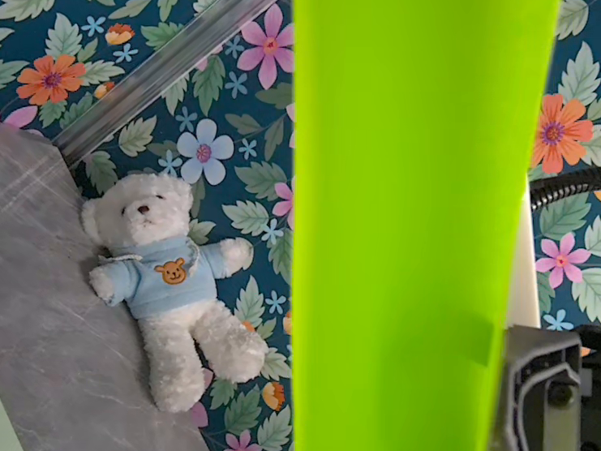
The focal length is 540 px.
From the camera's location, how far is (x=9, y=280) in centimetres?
58.8

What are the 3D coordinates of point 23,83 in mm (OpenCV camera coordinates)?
(-348, -162, 729)

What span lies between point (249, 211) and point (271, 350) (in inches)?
7.56

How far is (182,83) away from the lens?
33.36 inches

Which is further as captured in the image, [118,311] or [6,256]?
[118,311]

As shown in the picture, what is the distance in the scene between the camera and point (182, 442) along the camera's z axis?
2.233ft

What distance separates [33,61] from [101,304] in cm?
28.8

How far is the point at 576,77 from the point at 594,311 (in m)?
0.267

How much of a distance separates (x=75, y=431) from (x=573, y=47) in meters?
0.701

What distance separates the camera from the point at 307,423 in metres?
0.089

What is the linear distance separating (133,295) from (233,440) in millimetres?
256

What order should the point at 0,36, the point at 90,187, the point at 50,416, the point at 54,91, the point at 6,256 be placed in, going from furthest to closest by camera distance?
the point at 90,187 > the point at 54,91 > the point at 0,36 > the point at 6,256 > the point at 50,416

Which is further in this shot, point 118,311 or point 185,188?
point 185,188

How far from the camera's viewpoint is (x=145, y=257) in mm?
728

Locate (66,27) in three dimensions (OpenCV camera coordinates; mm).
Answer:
(-276, -214, 692)

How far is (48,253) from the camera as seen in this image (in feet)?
2.182

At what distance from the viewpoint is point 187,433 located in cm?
69.8

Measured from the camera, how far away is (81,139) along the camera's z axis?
2.840 feet

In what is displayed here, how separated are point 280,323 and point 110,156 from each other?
365mm

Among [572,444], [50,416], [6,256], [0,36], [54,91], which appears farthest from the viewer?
[54,91]

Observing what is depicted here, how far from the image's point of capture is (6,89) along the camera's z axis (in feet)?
2.377

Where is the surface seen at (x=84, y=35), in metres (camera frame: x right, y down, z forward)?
(-0.266, -0.214, 0.721)
